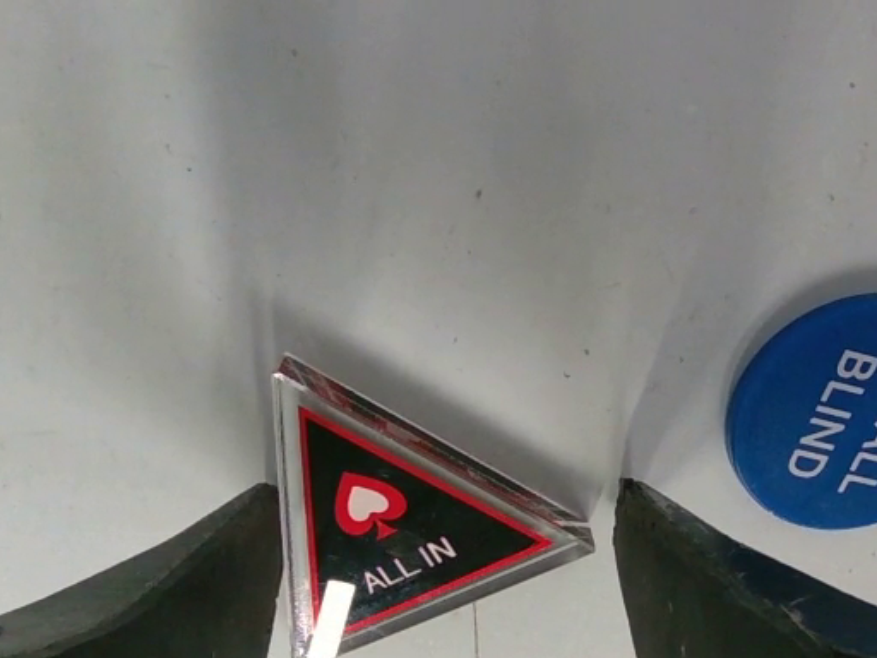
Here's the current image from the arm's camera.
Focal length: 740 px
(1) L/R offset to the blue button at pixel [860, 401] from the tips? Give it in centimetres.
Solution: 7.7 centimetres to the right
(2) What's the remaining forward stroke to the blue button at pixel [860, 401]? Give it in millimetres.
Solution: 7 millimetres
